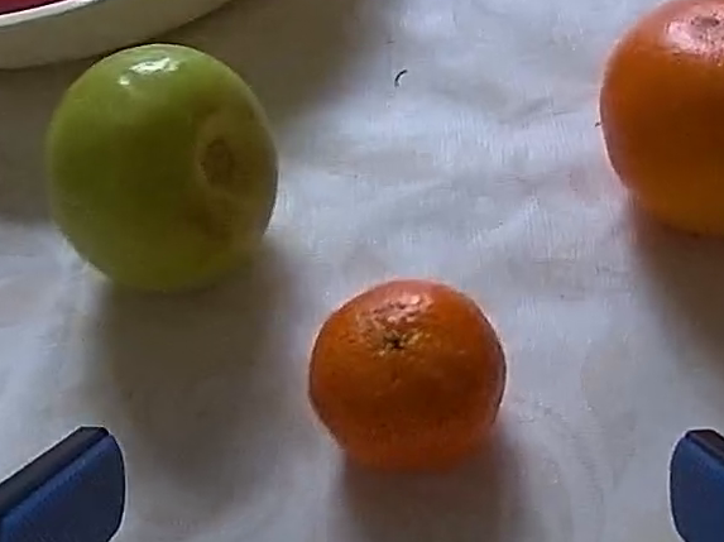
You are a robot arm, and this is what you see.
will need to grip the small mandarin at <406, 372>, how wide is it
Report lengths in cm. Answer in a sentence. The real-world width of the small mandarin at <406, 372> is close to 3.5 centimeters.
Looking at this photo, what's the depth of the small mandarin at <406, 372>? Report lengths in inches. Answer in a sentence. The small mandarin at <406, 372> lies at roughly 6.2 inches from the camera.
